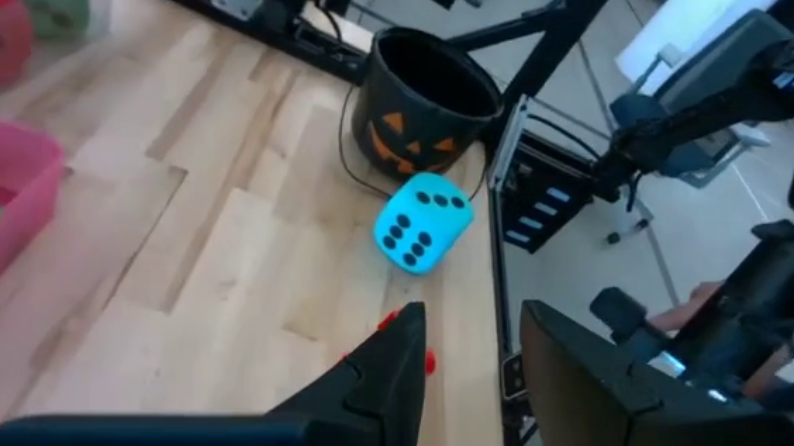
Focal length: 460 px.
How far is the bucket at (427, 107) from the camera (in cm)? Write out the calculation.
True size ≈ 15.4 cm
Opposite edges: (367, 60), (465, 151)
Size in the image = √((465 - 367)² + (151 - 60)²) = 134 px
Depth = focal length · true size / size in the image = 460 · 15.4 / 134 = 52.9 cm
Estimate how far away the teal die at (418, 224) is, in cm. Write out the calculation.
True size ≈ 10.7 cm
Opposite edges: (390, 259), (452, 184)
Size in the image = √((452 - 390)² + (259 - 184)²) = 97 px
Depth = focal length · true size / size in the image = 460 · 10.7 / 97 = 50.7 cm
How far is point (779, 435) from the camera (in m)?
0.036
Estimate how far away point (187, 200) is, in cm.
43.7
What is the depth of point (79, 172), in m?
0.402
